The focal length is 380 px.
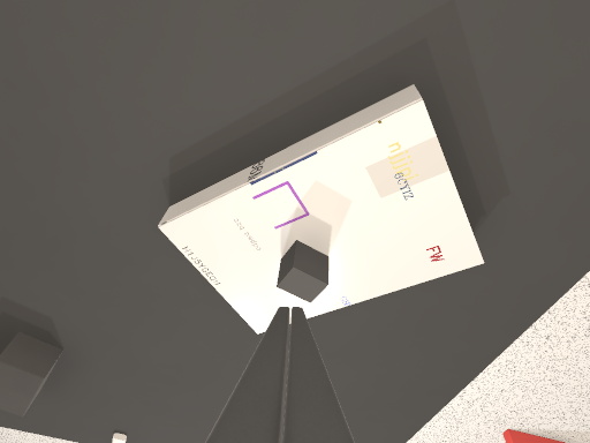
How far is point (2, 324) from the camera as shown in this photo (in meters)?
0.362

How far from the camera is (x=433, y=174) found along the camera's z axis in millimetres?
209

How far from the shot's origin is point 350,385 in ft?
1.241

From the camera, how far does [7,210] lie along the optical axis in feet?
0.912

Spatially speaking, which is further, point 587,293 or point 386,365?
point 587,293

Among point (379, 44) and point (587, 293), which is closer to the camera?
point (379, 44)

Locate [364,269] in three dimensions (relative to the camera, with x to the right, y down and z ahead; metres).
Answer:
(0.047, 0.032, 0.254)

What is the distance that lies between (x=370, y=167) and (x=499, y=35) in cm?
8.9

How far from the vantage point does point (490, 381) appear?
159.0 cm

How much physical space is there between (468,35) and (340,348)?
0.870 ft

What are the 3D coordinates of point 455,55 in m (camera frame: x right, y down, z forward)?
(0.083, -0.085, 0.194)

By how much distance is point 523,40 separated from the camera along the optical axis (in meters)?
0.188

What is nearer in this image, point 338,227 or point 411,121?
point 411,121

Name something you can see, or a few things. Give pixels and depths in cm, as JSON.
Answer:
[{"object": "block", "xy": [303, 271], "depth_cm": 22.5}, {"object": "USB stick", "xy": [119, 438], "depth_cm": 47.6}, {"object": "book", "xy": [335, 207], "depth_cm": 22.7}]

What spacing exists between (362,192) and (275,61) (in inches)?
3.40

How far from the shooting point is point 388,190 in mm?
217

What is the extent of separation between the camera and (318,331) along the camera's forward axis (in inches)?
13.09

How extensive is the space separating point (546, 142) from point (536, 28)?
65 millimetres
